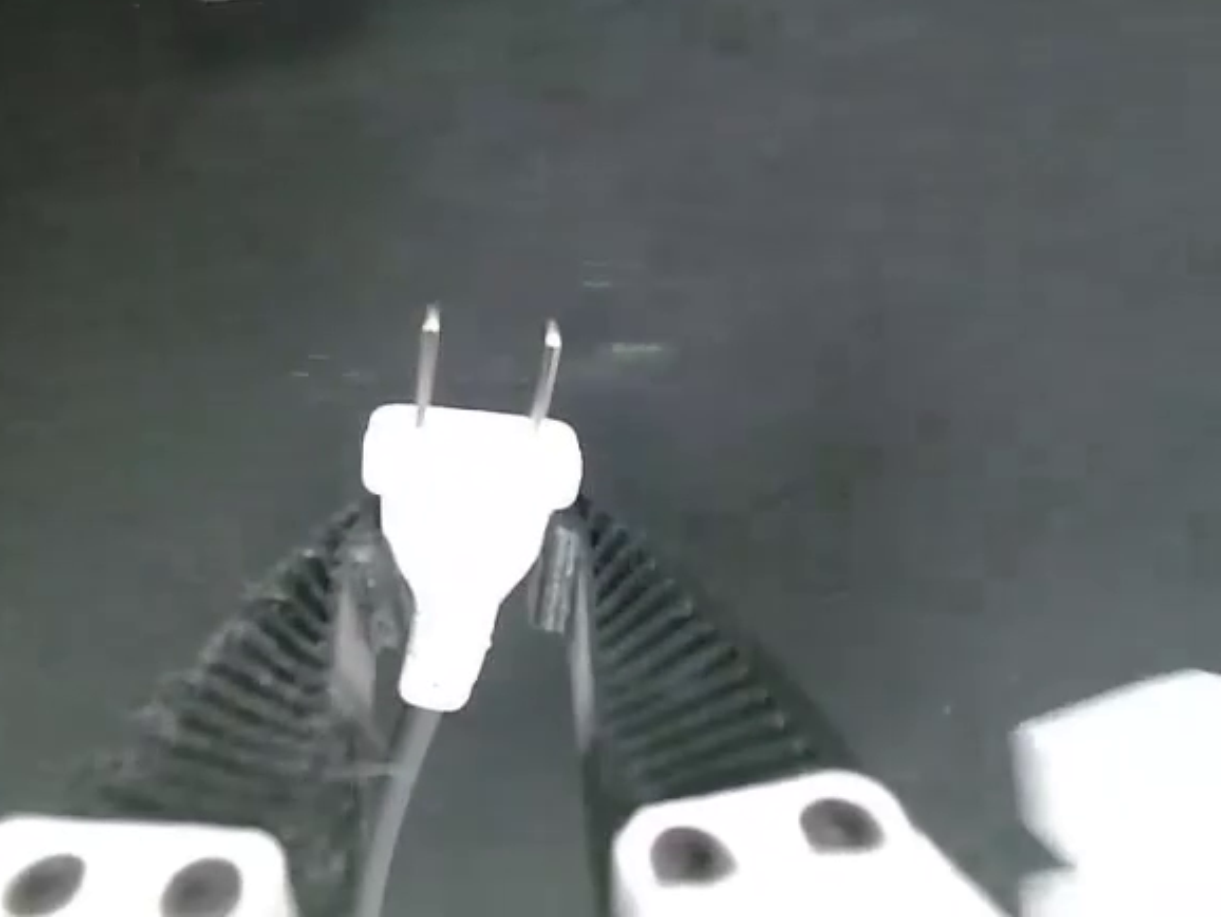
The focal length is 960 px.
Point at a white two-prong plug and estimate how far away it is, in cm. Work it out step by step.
Position in the image: (472, 482)
Edge pixels: (383, 519), (579, 486)
Size in pixels = √((579 − 383)² + (519 − 486)²) = 199 px
Physical size ≈ 2.5 cm
Distance from the camera = focal length × physical size ÷ size in pixels = 960 × 2.5 ÷ 199 = 12.1 cm
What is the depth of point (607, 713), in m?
0.09
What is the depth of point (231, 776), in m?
0.08
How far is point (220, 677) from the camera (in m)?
0.09
